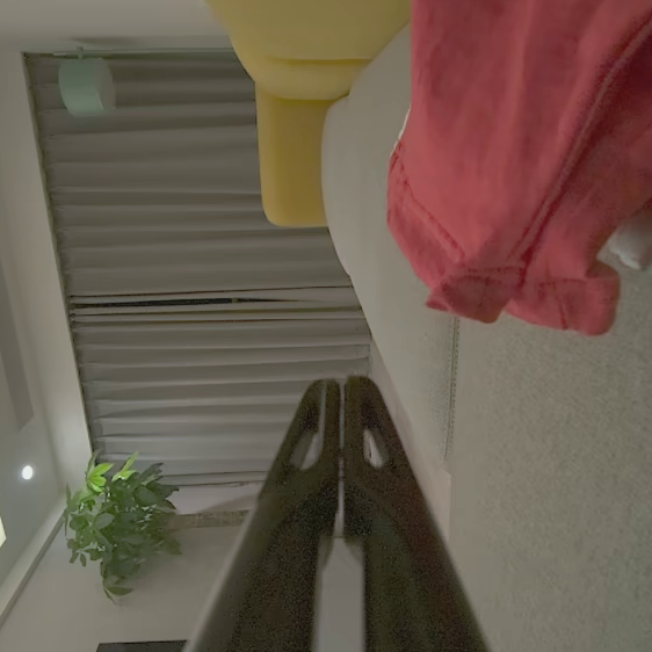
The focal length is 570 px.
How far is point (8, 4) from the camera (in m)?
2.079
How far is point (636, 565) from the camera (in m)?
0.187
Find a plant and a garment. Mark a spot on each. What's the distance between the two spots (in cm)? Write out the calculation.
Plant: pixel (121, 508), depth ~ 336.4 cm
Garment: pixel (621, 4), depth ~ 11.1 cm
Difference in the image plane ~ 166.4 cm
Depth difference = 336.4 - 11.1 = 325.3 cm
Straight-line distance = sqrt(difference in the image plane**2 + depth difference**2) = sqrt(166.4**2 + 325.3**2) = 365.4 cm
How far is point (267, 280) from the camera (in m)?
3.791
